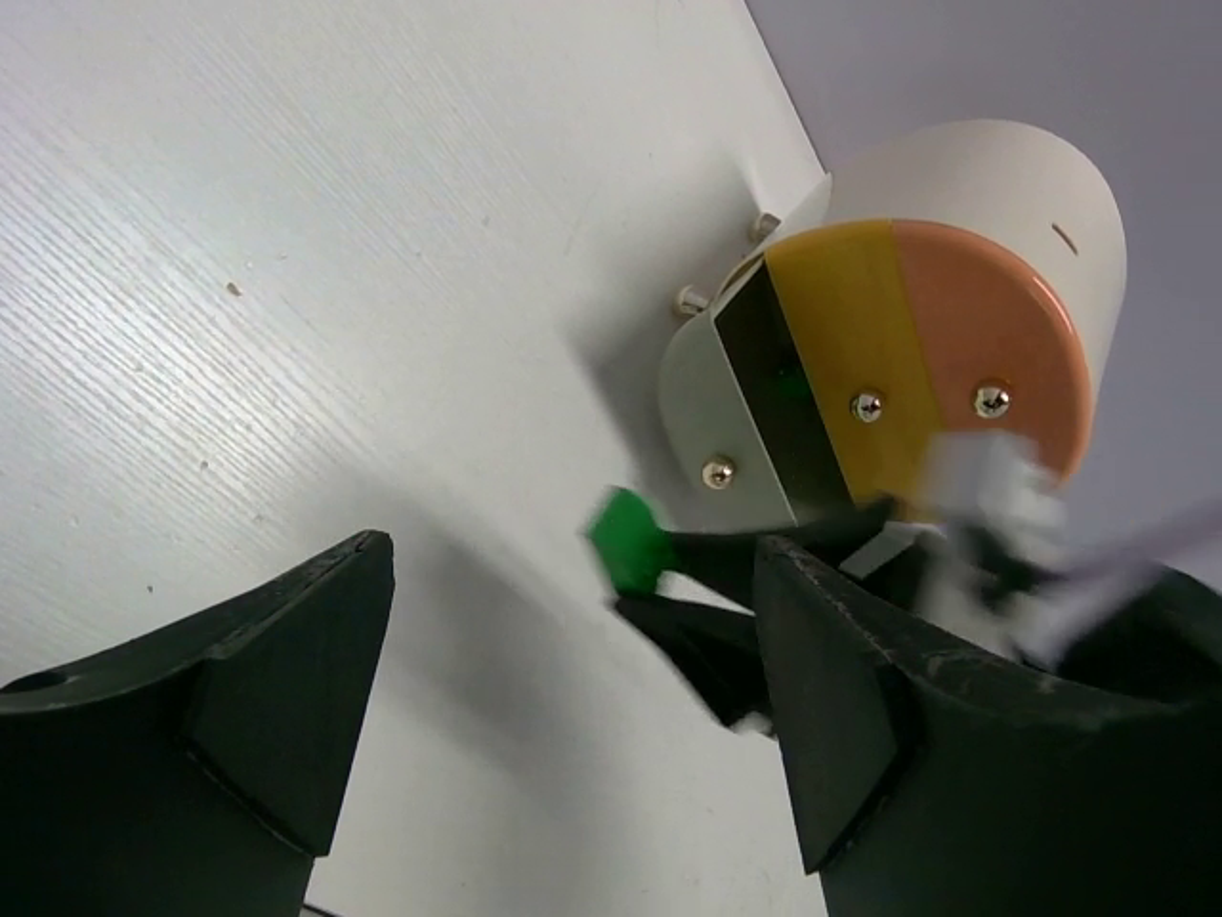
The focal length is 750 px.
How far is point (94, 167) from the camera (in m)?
0.298
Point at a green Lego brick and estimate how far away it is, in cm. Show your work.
Position in the image: (634, 549)
Opposite edges: (610, 499), (656, 592)
Size in the image = sqrt((656 - 610)^2 + (592 - 499)^2) = 104 px
Actual size: about 4.8 cm
Distance from the camera = focal length * actual size / size in the image = 750 * 4.8 / 104 = 34.6 cm
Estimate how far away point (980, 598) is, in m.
0.245
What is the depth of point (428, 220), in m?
0.407
